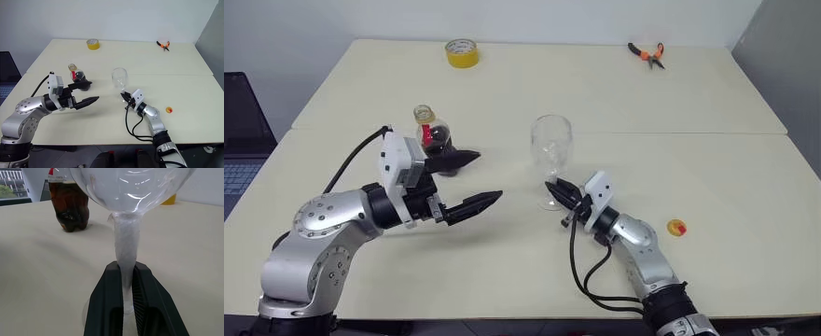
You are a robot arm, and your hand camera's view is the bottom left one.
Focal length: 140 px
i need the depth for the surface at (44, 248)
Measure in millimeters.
251

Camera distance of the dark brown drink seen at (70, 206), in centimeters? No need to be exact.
27

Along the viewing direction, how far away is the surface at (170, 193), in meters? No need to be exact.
0.09

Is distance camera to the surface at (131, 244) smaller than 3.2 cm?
Nope.

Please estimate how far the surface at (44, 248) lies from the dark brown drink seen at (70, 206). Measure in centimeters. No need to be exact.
10

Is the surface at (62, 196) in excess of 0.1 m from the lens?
Yep.

